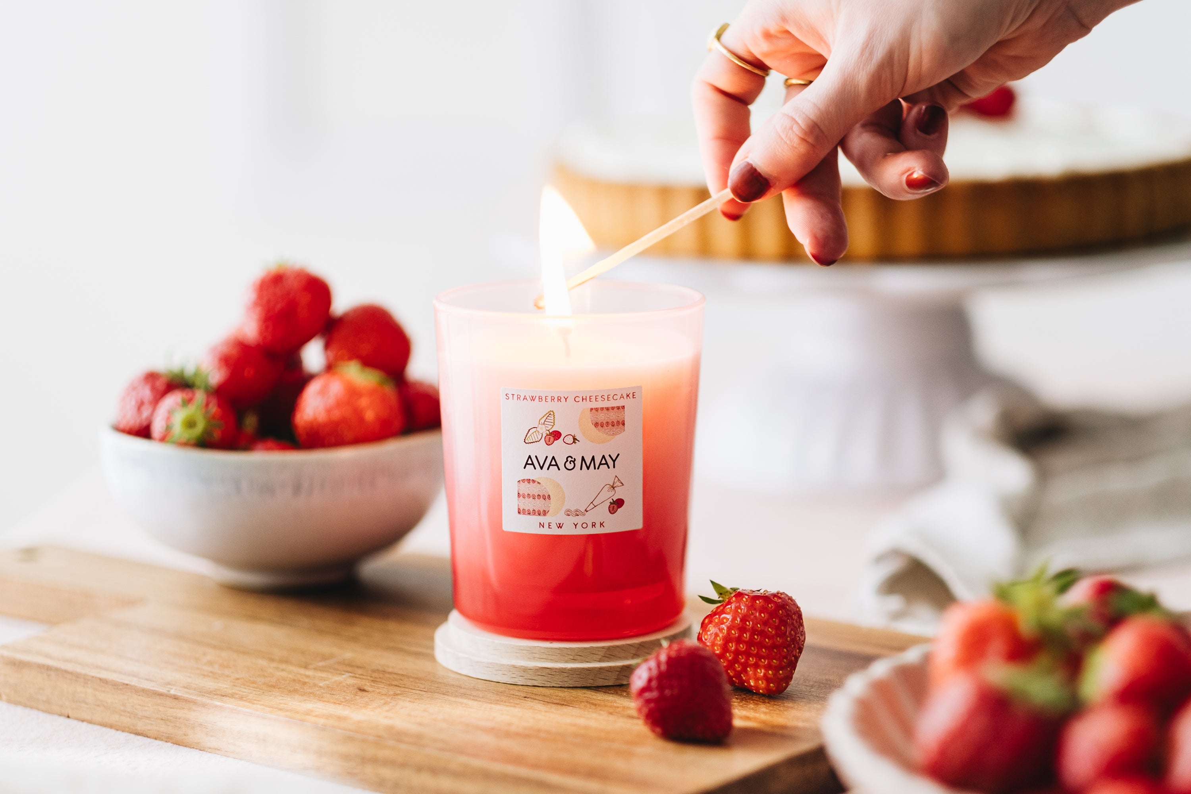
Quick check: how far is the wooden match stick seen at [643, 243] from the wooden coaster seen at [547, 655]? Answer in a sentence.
The 3D distance between the wooden match stick seen at [643, 243] and the wooden coaster seen at [547, 655] comes to 13.5cm.
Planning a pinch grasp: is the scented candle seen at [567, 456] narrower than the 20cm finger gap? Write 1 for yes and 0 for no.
1
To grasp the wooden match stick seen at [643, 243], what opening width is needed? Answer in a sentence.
The true width of the wooden match stick seen at [643, 243] is 0.3cm.
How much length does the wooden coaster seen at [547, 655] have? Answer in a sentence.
Measured along its longest side, the wooden coaster seen at [547, 655] is about 8.2cm.
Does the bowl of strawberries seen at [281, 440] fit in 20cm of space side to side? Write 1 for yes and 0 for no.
1
